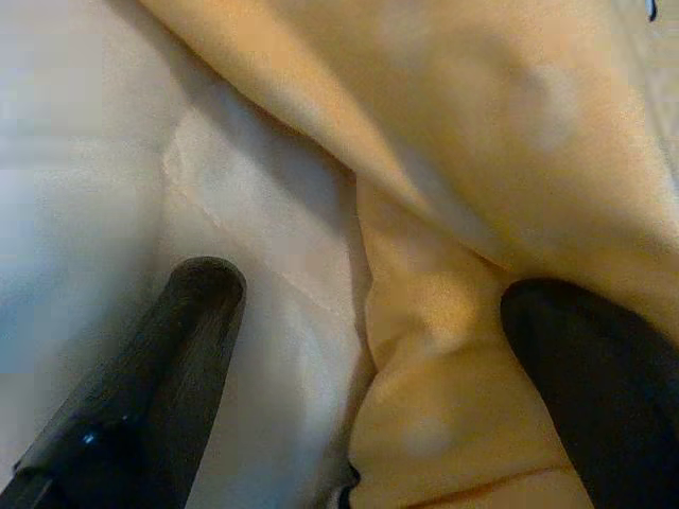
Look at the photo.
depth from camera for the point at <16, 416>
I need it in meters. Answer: 0.079
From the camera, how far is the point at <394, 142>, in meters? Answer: 0.081
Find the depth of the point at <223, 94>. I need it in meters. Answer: 0.108
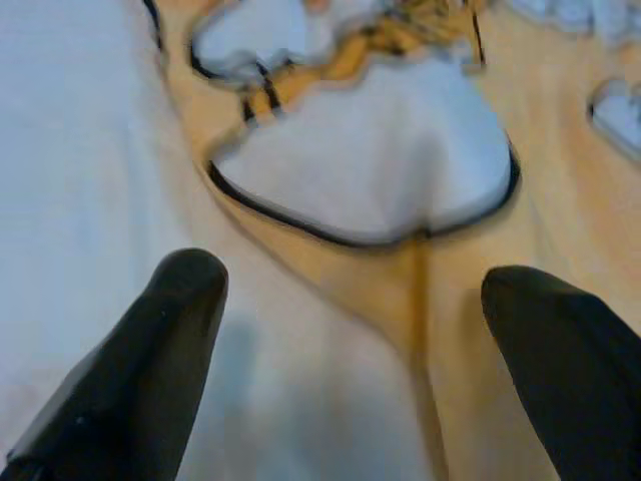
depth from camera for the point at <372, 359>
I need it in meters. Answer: 0.141
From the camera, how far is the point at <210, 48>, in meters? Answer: 0.217
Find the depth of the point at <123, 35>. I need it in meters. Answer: 0.225
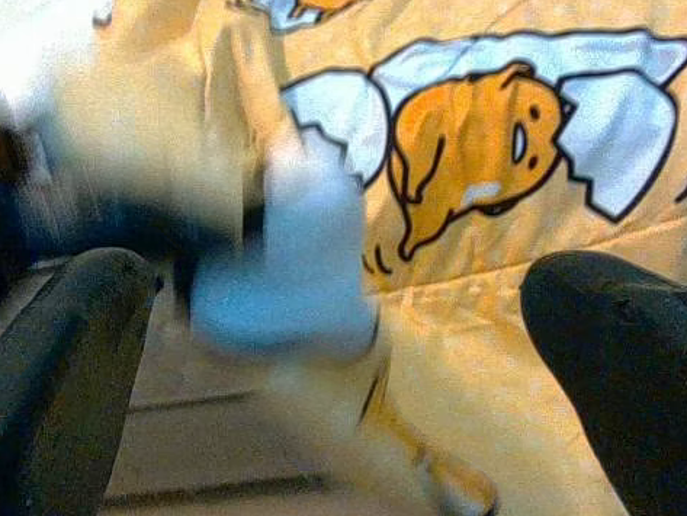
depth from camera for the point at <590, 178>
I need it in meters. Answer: 0.456
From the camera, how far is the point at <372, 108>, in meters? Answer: 0.466
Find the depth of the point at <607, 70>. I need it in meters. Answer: 0.447
